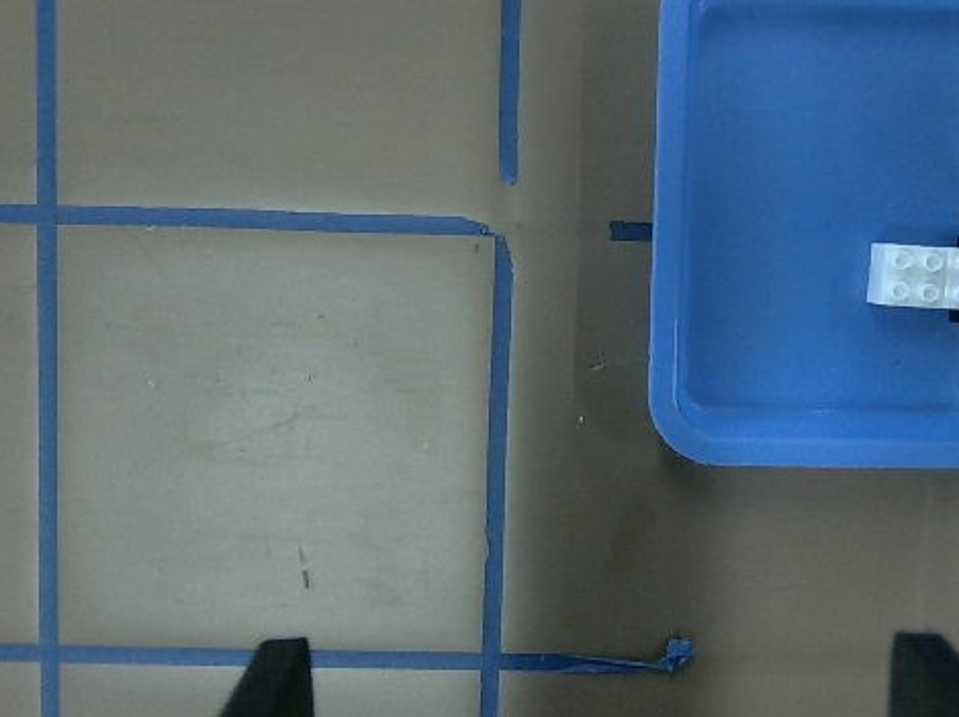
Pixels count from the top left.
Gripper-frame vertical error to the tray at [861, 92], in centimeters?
For the arm to point straight at the tray at [861, 92], its up/down shift in gripper coordinates is 13.1 centimeters up.
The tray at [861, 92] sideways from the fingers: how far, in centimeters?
About 16.0 centimeters to the right, I think.
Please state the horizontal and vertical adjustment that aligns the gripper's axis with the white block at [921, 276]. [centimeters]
It's 18.7 centimeters to the right and 3.5 centimeters up in the gripper's frame.
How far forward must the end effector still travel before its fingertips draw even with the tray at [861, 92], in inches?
The tray at [861, 92]: 14.3 inches.
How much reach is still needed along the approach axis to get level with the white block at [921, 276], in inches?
About 13.4 inches along the axis.
